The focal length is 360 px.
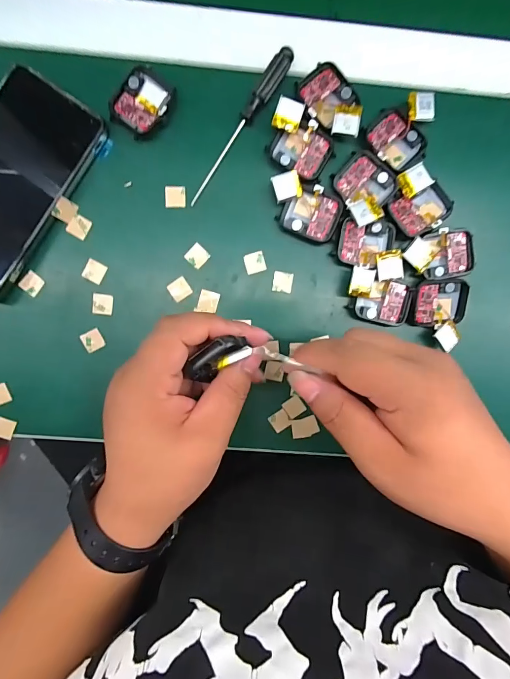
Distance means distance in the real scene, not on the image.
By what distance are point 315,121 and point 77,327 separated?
242mm

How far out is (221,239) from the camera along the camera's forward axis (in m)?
0.287

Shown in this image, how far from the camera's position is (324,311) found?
29.4 centimetres

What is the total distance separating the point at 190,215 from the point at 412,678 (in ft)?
1.000

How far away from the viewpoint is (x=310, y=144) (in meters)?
0.276

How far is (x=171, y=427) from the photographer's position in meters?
0.200

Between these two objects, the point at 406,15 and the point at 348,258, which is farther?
the point at 406,15

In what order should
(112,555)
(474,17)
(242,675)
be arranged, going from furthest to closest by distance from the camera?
(474,17)
(112,555)
(242,675)

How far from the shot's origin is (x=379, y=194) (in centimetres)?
28.4

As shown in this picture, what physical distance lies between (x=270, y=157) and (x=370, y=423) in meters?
0.213

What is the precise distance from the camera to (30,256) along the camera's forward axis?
28.0cm

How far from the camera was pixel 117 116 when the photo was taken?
0.271 meters

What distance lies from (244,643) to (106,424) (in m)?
0.137

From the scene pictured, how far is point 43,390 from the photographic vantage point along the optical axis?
292 millimetres

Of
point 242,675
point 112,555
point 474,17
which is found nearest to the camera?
point 242,675

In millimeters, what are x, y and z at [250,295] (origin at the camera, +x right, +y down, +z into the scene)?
(-4, -35, 292)

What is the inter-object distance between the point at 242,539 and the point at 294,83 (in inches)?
13.46

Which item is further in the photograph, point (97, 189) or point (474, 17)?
point (474, 17)

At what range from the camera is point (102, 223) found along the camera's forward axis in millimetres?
284

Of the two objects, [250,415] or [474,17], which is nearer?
[250,415]

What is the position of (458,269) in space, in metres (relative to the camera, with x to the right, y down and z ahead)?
(0.162, -0.056, 0.289)

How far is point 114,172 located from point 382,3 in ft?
1.214

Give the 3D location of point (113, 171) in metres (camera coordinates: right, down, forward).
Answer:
(-0.109, -0.129, 0.278)
